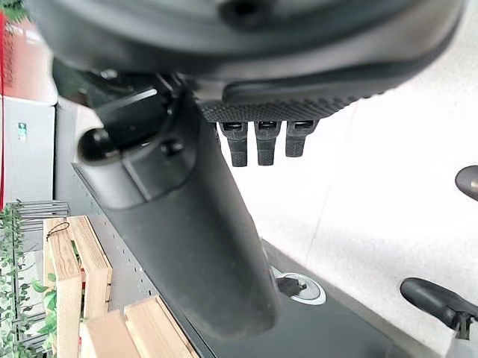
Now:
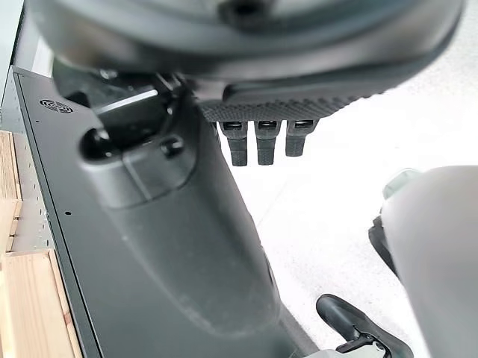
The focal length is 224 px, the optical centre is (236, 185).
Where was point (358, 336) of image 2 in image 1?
[453, 315]
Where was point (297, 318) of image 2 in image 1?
[385, 316]
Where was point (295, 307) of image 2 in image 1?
[378, 306]
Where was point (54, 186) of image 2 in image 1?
hidden
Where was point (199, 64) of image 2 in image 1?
on the gripper
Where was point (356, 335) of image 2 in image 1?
[450, 314]
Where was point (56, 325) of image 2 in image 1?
[183, 353]
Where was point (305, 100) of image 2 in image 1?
on the gripper
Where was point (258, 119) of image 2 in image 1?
on the gripper
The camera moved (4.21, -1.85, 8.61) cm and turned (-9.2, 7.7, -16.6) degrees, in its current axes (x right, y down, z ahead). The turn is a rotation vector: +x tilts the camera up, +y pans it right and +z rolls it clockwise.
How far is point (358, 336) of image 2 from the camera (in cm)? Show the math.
Same point in image 1: (453, 315)
Lens distortion: too large to triangulate
Depth ≈ 45.5 cm
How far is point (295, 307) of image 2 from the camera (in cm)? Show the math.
Same point in image 1: (378, 306)
Lens distortion: small
Corrected for the turn = (378, 306) rotated by (9.2, -7.7, 16.6) degrees = (301, 284)
Parallax in y = 284 - 307 = -23 px
Pixels from centre = 284 - 185 = 99 px
Depth = (focal length × move down - pixels from centre × move ahead) / parallax = (224 × (-1.85) - 99 × 8.61) / (-23) = (-414.4 - 852.39) / (-23) = -1266.79 / (-23) = 55.1 cm
